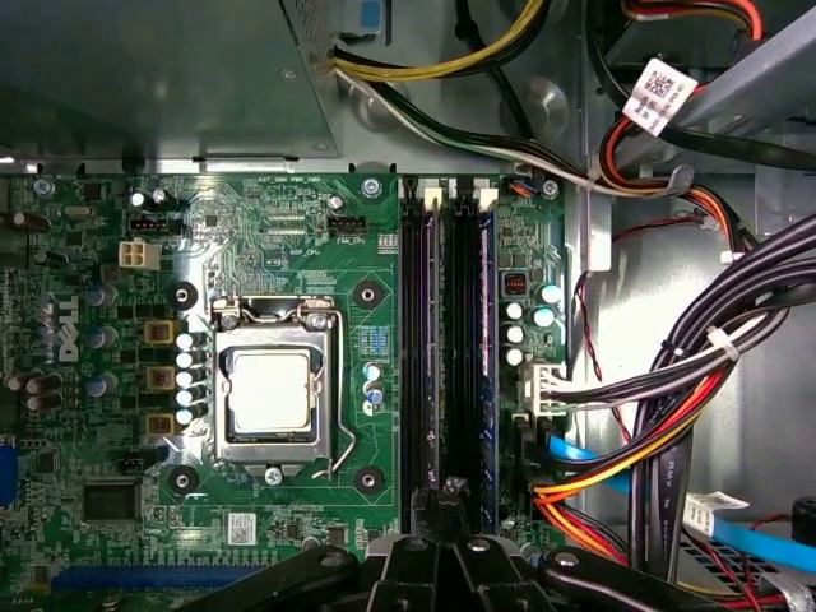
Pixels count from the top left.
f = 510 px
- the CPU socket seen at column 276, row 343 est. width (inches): 1.8
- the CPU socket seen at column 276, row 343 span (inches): 2.6
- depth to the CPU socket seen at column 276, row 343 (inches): 7.9
